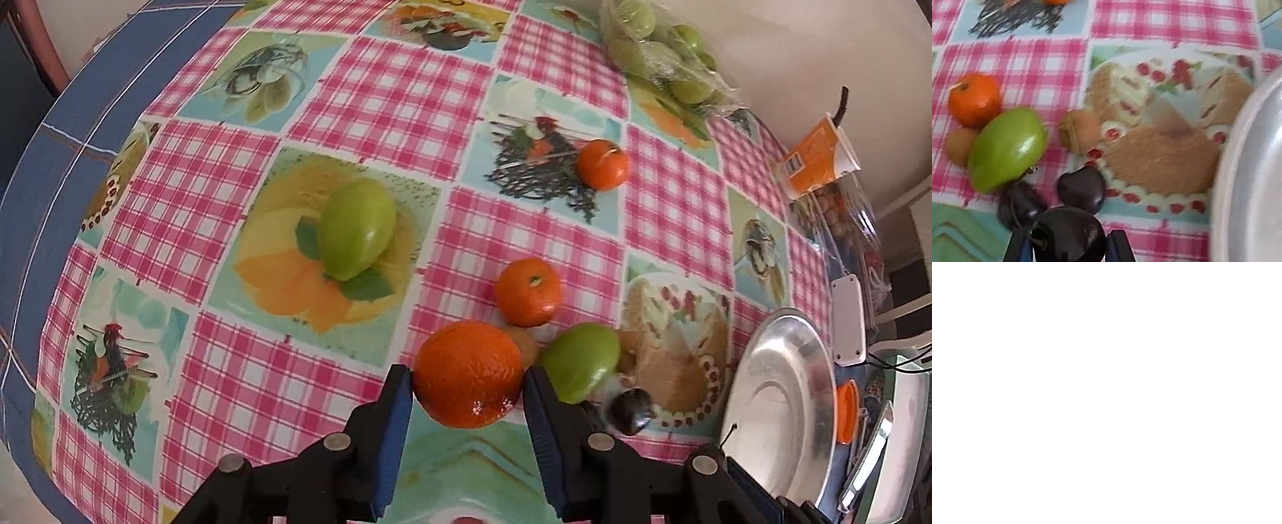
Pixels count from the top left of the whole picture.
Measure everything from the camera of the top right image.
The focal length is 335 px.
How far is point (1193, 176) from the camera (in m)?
0.18
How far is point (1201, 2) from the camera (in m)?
0.22
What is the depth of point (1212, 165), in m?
0.18
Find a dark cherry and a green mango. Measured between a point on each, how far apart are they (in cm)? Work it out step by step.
Dark cherry: at (1070, 242), depth ≈ 11.1 cm
Green mango: at (1007, 151), depth ≈ 17.8 cm
Gap in the image plane ≈ 4.5 cm
Depth gap = 17.8 - 11.1 = 6.7 cm
Total distance = √(gap in the image plane² + depth gap²) = √(4.5² + 6.7²) = 8.1 cm
